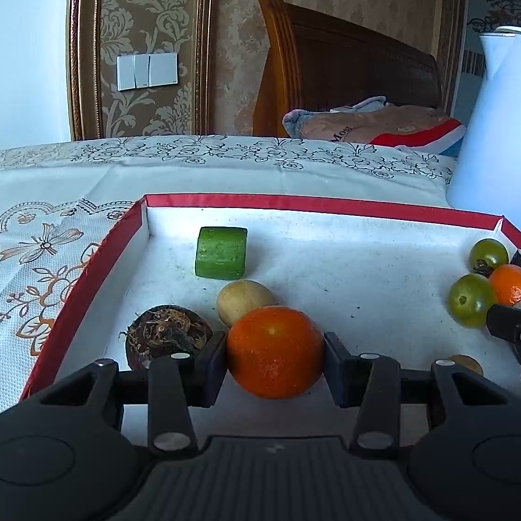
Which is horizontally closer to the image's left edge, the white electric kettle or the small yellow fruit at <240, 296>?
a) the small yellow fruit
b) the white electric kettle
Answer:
a
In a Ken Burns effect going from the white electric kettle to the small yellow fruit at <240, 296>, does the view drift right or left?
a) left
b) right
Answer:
a
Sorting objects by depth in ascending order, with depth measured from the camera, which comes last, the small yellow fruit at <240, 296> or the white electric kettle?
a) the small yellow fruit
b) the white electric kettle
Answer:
b
